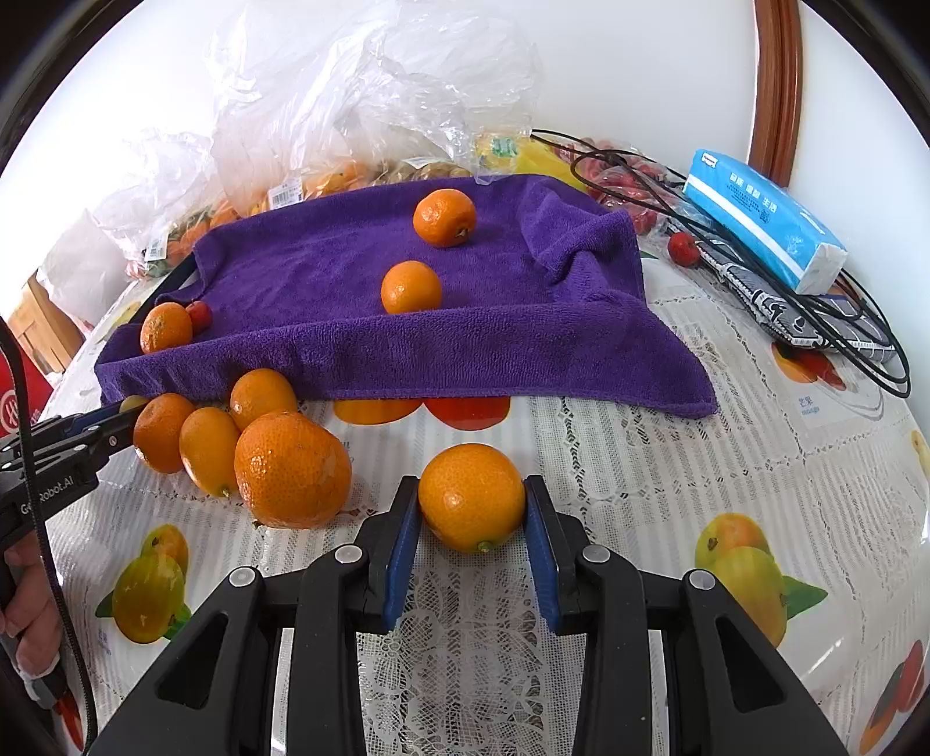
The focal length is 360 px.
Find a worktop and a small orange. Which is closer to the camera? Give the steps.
Worktop: at (727, 466), depth: about 12.3 cm
Small orange: at (472, 496), depth: about 9.9 cm
Compare the depths: 9.9 < 12.3
Closer: small orange
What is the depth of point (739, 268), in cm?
19.6
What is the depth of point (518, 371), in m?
0.14
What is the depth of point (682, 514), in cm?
11.3
